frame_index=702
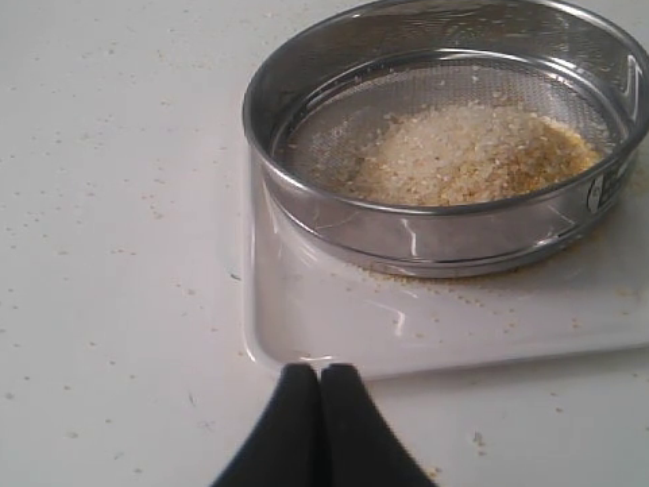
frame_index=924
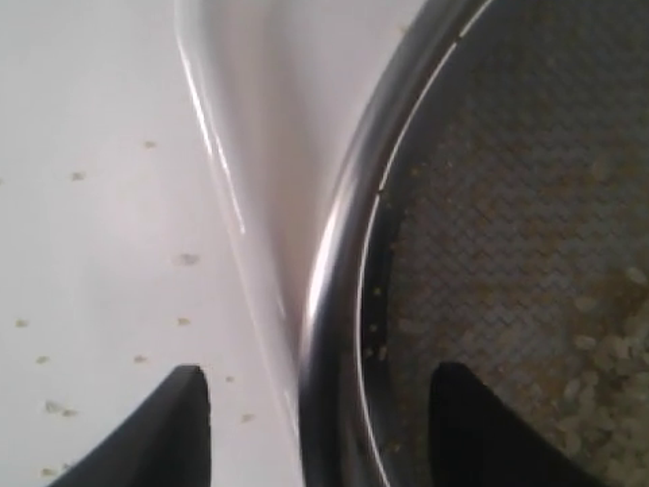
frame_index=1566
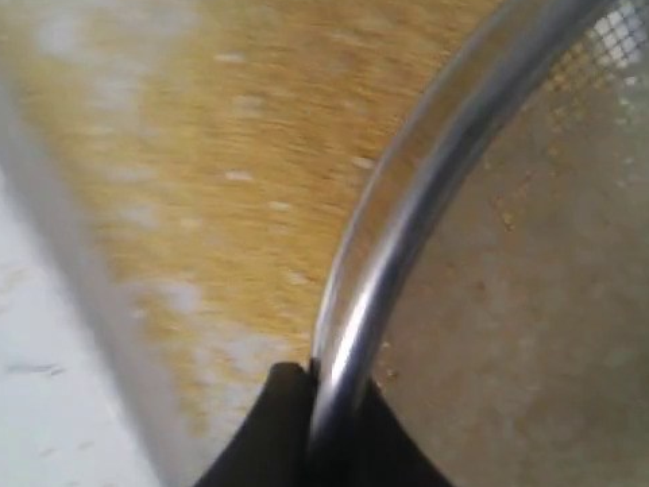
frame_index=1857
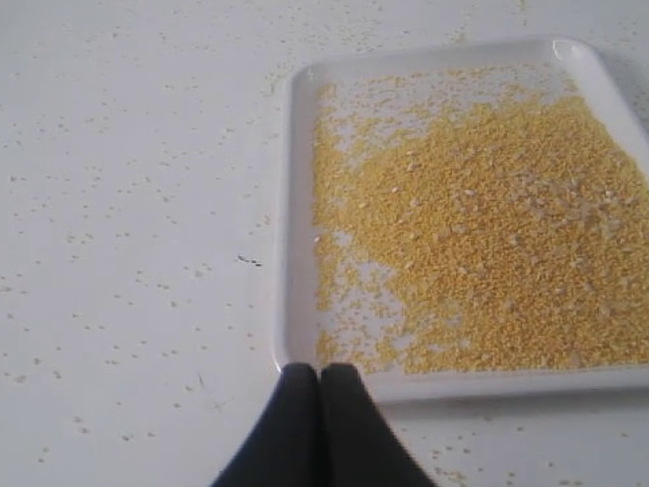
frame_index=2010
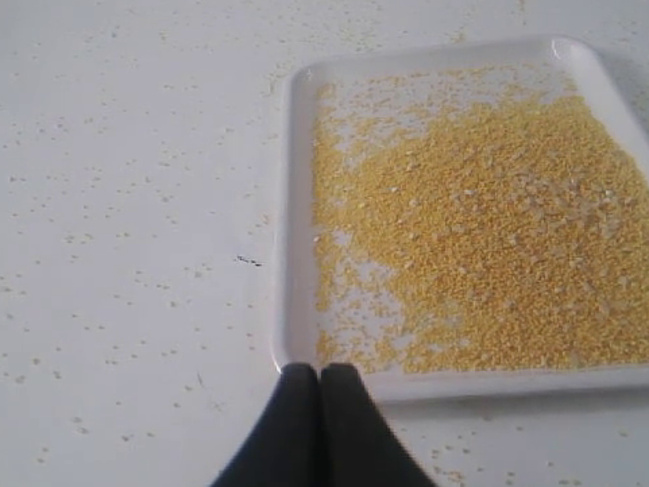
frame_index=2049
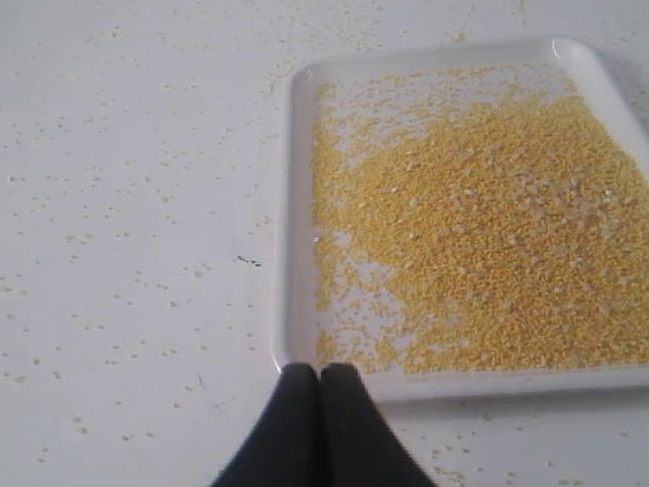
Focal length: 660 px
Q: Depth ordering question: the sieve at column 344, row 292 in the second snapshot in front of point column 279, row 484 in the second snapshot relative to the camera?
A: Yes
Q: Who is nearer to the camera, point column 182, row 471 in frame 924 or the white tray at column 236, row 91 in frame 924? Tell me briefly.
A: Closer: point column 182, row 471 in frame 924
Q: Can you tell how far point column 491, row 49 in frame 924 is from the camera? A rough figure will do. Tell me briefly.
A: It's 13cm away.
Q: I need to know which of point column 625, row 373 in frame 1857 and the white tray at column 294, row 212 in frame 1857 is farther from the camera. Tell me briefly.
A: Looks like the white tray at column 294, row 212 in frame 1857.
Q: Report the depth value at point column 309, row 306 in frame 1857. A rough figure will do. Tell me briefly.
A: Roughly 30cm.
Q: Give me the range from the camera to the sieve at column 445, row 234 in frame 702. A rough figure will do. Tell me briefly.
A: About 28cm from the camera.
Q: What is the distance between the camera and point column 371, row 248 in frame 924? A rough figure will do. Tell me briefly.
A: Estimated at 14cm.
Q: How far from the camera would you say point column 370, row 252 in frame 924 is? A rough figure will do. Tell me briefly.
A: 14cm or so.
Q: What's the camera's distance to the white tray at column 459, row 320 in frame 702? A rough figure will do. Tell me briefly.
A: It's about 30cm away.
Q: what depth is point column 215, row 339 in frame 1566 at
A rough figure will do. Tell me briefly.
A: 20cm.
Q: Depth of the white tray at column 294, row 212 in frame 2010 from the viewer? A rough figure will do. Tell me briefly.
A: Close to 34cm.
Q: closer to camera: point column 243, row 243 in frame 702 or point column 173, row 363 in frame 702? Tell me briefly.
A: It looks like point column 173, row 363 in frame 702 is nearer.
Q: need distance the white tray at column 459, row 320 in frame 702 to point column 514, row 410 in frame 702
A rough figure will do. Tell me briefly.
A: It comes to 5cm.
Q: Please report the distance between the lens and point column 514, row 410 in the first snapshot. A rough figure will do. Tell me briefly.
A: Point column 514, row 410 in the first snapshot sits about 27cm away.
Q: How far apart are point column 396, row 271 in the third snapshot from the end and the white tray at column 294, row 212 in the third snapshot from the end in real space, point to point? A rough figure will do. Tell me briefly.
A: About 7cm, straight-line.
